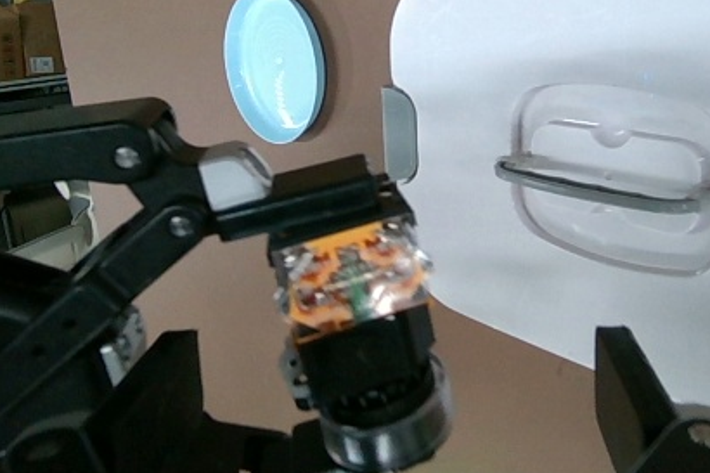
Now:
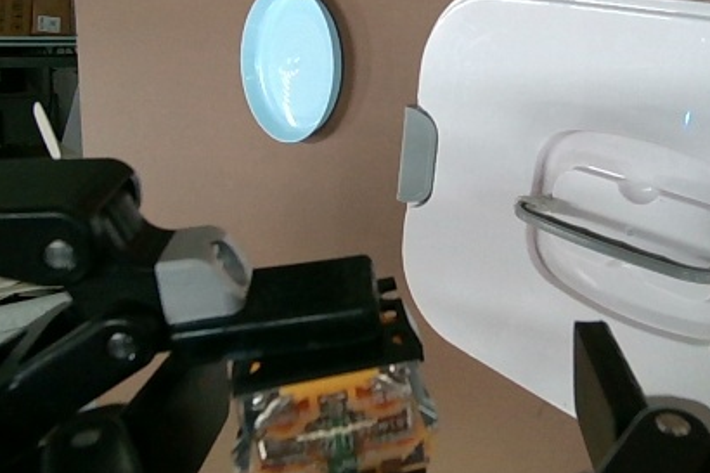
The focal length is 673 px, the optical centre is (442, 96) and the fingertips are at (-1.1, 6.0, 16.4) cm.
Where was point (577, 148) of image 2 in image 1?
[548, 103]
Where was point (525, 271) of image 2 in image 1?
[516, 229]
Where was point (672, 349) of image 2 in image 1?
[663, 283]
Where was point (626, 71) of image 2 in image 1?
[583, 21]
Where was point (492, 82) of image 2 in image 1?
[459, 50]
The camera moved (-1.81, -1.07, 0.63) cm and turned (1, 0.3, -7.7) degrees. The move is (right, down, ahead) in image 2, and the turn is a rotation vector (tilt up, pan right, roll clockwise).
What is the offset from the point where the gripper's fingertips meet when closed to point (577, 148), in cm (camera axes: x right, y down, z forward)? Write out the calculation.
In image 1: (548, 103)
Lens distortion: small
Without the rotation = (548, 103) rotated by (-1, -0.3, 7.7) degrees = (542, 129)
Parallax in x = 542 − 577 = -35 px
Pixels from centre = 542 − 442 = 100 px
Depth = (focal length × move right − pixels from centre × move ahead) / parallax = (673 × (-1.81) − 100 × 0.63) / (-35) = (-1218.13 − 63) / (-35) = -1281.13 / (-35) = 36.6 cm
Right of the camera = (x − centre x) × depth / focal length = (577 − 442) × 36.6 / 673 = 7.3 cm
Down from the camera = (y − centre y) × depth / focal length = (148 − 96) × 36.6 / 673 = 2.8 cm
From the fingertips = (right, down, depth) − fingertips = (7.3, 2.8, 36.6) − (-1.1, 6.0, 16.4) = (8.4, -3.2, 20.2) cm
If I closed now, would that point be between the fingertips? no
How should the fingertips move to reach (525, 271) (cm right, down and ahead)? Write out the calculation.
In image 1: (516, 229)
Lens distortion: small
Without the rotation = (516, 229) rotated by (-1, -0.3, 7.7) degrees = (493, 250)
Parallax in x = 493 − 525 = -32 px
Pixels from centre = 493 − 442 = 51 px
Depth = (focal length × move right − pixels from centre × move ahead) / parallax = (673 × (-1.81) − 51 × 0.63) / (-32) = (-1218.13 − 32.13) / (-32) = -1250.26 / (-32) = 39.1 cm
Right of the camera = (x − centre x) × depth / focal length = (525 − 442) × 39.1 / 673 = 4.8 cm
Down from the camera = (y − centre y) × depth / focal length = (271 − 96) × 39.1 / 673 = 10.2 cm
From the fingertips = (right, down, depth) − fingertips = (4.8, 10.2, 39.1) − (-1.1, 6.0, 16.4) = (5.9, 4.2, 22.7) cm
If I closed now, would that point be between the fingertips? no
